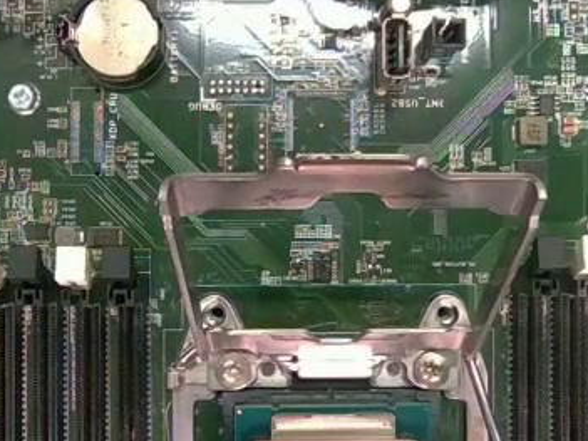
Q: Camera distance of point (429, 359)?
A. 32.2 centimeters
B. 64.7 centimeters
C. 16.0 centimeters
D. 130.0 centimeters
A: C
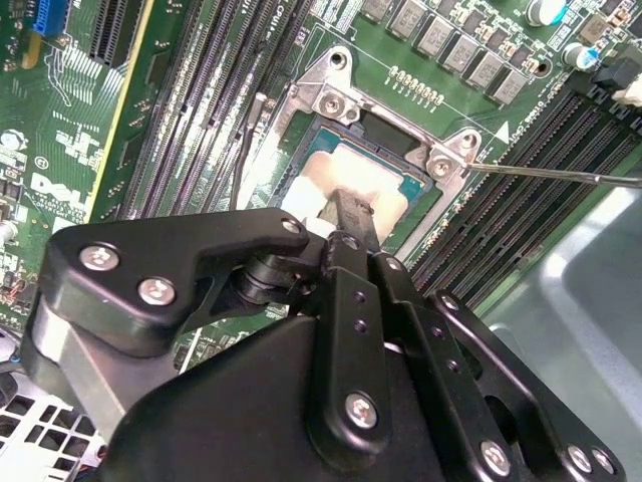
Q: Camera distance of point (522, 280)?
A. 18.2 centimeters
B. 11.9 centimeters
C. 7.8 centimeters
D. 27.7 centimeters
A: A
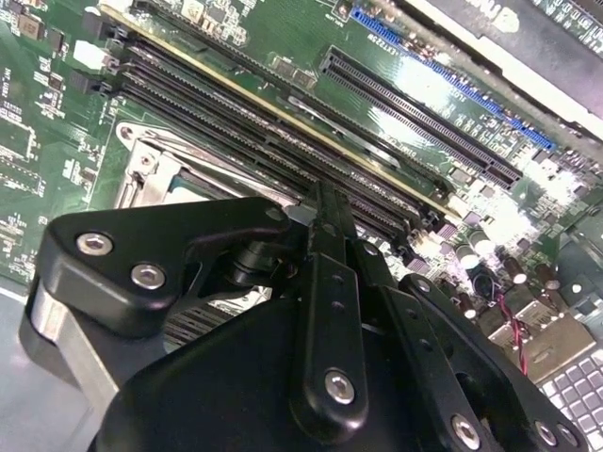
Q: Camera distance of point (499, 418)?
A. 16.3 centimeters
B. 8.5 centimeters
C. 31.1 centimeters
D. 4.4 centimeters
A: B
